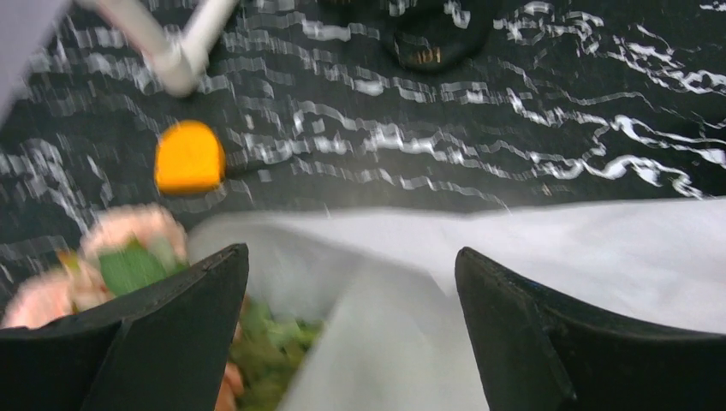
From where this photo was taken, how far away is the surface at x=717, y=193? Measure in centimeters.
31.6 cm
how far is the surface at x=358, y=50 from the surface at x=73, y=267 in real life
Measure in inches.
12.3 in
